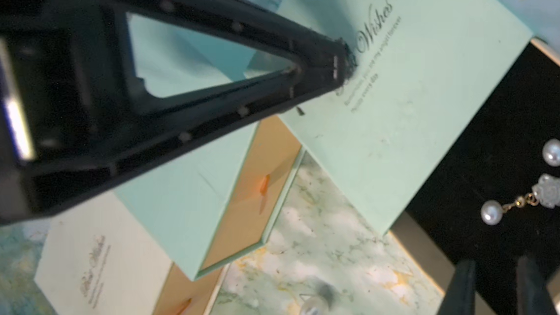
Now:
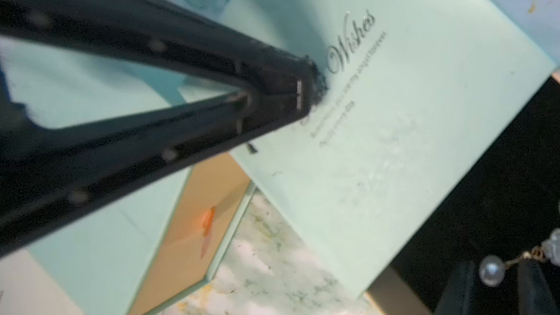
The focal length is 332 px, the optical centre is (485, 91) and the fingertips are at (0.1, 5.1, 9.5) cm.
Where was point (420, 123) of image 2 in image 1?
[429, 88]
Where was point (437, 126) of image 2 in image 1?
[442, 89]
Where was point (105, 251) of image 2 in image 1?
[186, 205]
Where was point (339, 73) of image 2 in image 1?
[365, 52]
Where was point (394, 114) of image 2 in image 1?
[409, 82]
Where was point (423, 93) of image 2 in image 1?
[431, 64]
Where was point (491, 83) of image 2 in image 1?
[483, 51]
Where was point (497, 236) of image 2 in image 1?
[496, 184]
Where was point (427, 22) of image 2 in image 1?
[432, 7]
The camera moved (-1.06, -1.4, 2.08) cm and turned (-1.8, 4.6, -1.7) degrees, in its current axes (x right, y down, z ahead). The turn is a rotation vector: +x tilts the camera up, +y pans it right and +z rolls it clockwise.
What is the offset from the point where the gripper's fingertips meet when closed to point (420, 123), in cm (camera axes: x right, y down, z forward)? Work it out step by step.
In image 1: (429, 88)
Lens distortion: small
Corrected for the turn = (429, 88) rotated by (1.8, -4.6, 1.7) degrees = (401, 75)
Shift in y = 75 - 123 = -48 px
Pixels from centre = 75 - 91 = -16 px
Depth = (focal length * move down - pixels from centre * move ahead) / shift = (332 * (-1.4) - (-16) * 2.08) / (-48) = (-464.8 - (-33.28)) / (-48) = -431.52 / (-48) = 9.0 cm
Right of the camera = (x - centre x) * depth / focal length = (420 - 485) * 9.0 / 332 = -1.8 cm
Down from the camera = (y - centre y) * depth / focal length = (123 - 91) * 9.0 / 332 = 0.9 cm
Offset = (right, down, depth) - fingertips = (-1.8, 0.9, 9.0) - (0.1, 5.1, 9.5) = (-1.9, -4.2, -0.5) cm
Between the fingers? no
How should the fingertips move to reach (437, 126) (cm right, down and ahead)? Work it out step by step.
In image 1: (442, 89)
Lens distortion: small
Corrected for the turn = (442, 89) rotated by (1.8, -4.6, 1.7) degrees = (415, 77)
Shift in y = 77 - 126 = -49 px
Pixels from centre = 77 - 91 = -14 px
Depth = (focal length * move down - pixels from centre * move ahead) / shift = (332 * (-1.4) - (-14) * 2.08) / (-49) = (-464.8 - (-29.12)) / (-49) = -435.68 / (-49) = 8.9 cm
Right of the camera = (x - centre x) * depth / focal length = (437 - 485) * 8.9 / 332 = -1.3 cm
Down from the camera = (y - centre y) * depth / focal length = (126 - 91) * 8.9 / 332 = 0.9 cm
Offset = (right, down, depth) - fingertips = (-1.3, 0.9, 8.9) - (0.1, 5.1, 9.5) = (-1.4, -4.2, -0.6) cm
Between the fingers? no
